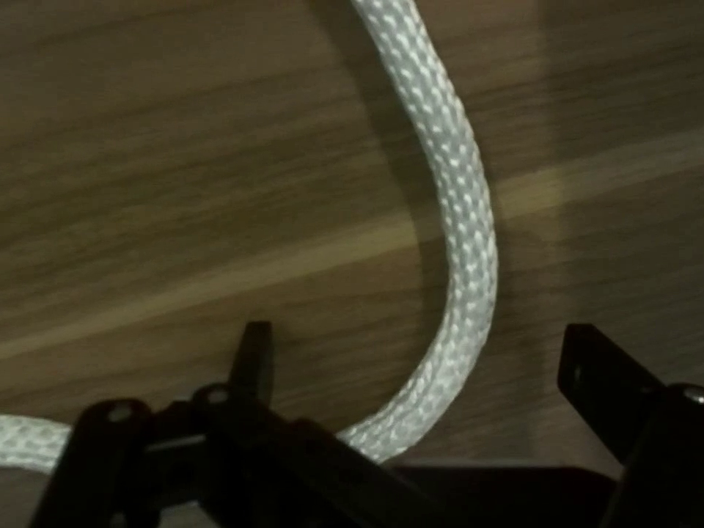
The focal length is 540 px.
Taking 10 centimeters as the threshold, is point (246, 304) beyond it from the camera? Yep.
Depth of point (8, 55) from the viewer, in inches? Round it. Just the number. 5
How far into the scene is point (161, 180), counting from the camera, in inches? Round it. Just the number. 6
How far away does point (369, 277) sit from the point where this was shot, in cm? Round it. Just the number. 16
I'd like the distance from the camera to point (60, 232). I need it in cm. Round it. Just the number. 14
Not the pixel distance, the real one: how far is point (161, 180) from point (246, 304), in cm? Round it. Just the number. 4
